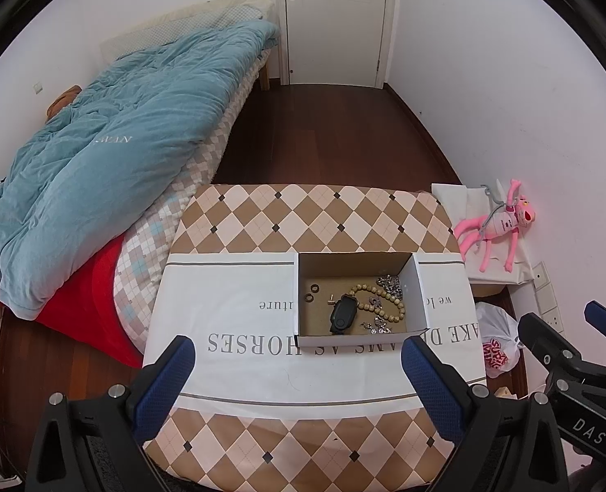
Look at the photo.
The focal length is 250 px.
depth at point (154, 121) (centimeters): 44.2
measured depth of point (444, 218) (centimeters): 48.7
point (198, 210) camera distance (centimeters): 49.4
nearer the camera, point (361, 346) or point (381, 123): point (361, 346)
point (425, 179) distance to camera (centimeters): 124.8
